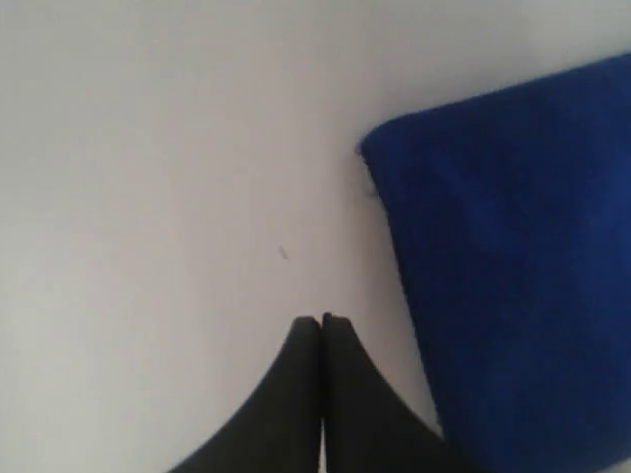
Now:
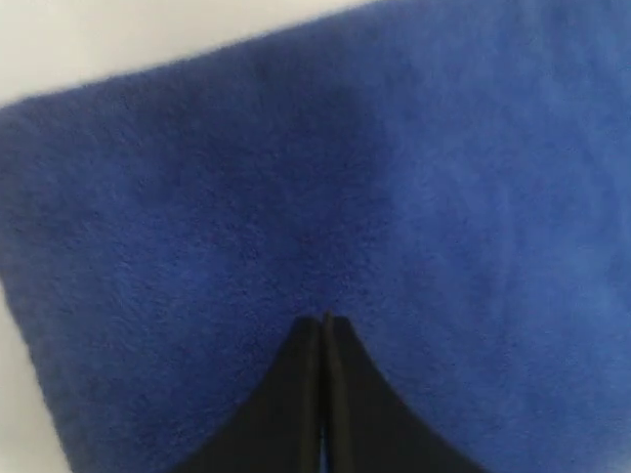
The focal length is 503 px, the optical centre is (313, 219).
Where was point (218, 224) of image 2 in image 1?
[510, 156]
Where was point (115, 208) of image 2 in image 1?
[460, 135]
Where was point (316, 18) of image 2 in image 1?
[590, 45]
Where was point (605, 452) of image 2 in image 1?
out of view
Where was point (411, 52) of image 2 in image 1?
out of view
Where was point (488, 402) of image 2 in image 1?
out of view
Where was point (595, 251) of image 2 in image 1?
out of view
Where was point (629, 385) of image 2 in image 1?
out of view
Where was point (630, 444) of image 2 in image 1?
out of view
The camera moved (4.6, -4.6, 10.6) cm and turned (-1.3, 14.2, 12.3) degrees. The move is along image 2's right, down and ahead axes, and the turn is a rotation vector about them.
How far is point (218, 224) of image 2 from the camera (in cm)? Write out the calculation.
Match in image 1: (510, 156)
Lens distortion: small
With the camera's turn undone = (510, 156) rotated by (1.3, -14.2, -12.3) degrees = (360, 123)
Disparity in x = 360 − 218 = 142 px
Pixels from centre = 360 − 313 = 47 px
Depth = (focal length × move right − pixels from centre × move ahead) / disparity = (503 × 4.6 − 47 × 10.6) / 142 = (2313.8 − 498.2) / 142 = 1815.6 / 142 = 12.8 cm
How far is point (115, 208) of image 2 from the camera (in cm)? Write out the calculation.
Match in image 1: (460, 135)
Lens distortion: small
With the camera's turn undone = (460, 135) rotated by (1.3, -14.2, -12.3) degrees = (311, 111)
Disparity in x = 311 − 115 = 196 px
Pixels from centre = 311 − 313 = -2 px
Depth = (focal length × move right − pixels from centre × move ahead) / disparity = (503 × 4.6 − (-2) × 10.6) / 196 = (2313.8 − (-21.2)) / 196 = 2335 / 196 = 11.9 cm
